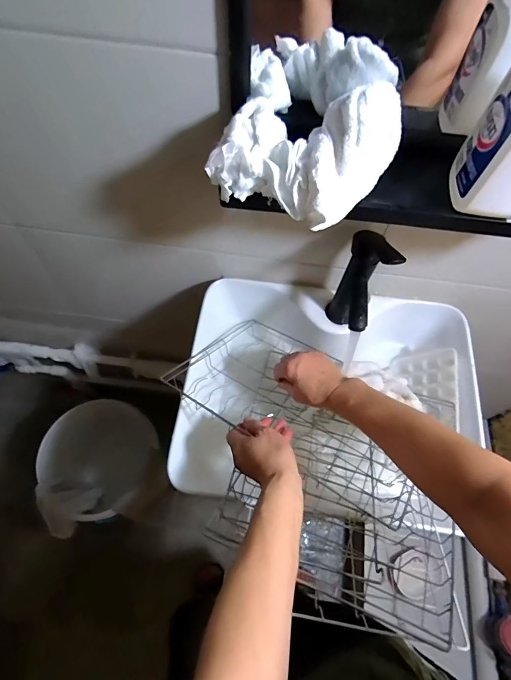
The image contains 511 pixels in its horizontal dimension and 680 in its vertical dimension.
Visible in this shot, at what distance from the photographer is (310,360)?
0.539 m

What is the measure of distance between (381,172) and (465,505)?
0.332 m

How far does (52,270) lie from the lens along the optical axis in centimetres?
75.7

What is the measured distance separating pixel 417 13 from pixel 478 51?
400 millimetres

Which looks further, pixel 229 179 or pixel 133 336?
pixel 133 336

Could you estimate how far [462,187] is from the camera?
0.367 m

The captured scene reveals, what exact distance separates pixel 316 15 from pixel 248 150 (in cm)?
57.7

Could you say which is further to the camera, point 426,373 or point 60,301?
point 60,301

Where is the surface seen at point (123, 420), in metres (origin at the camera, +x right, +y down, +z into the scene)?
(-0.392, 0.240, 1.105)

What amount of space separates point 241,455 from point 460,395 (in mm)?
378

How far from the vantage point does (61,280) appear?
78.5cm

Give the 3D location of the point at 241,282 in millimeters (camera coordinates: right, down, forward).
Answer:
(-26, -103, 664)

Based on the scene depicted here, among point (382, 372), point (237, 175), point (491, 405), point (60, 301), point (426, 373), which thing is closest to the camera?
point (237, 175)

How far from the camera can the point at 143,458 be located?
114.5 centimetres

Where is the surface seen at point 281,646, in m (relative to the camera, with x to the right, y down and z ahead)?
(0.021, 0.246, 0.299)

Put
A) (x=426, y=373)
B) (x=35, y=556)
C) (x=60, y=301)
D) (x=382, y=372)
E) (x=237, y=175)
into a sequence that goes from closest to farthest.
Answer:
(x=237, y=175)
(x=382, y=372)
(x=426, y=373)
(x=60, y=301)
(x=35, y=556)

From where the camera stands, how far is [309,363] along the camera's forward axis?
536mm

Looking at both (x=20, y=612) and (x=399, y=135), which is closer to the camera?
(x=399, y=135)

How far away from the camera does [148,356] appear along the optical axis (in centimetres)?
106.6

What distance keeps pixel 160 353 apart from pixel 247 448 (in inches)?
26.43

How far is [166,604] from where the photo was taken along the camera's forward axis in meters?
1.378

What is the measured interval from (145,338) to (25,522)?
2.677 feet

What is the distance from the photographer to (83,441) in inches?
41.80
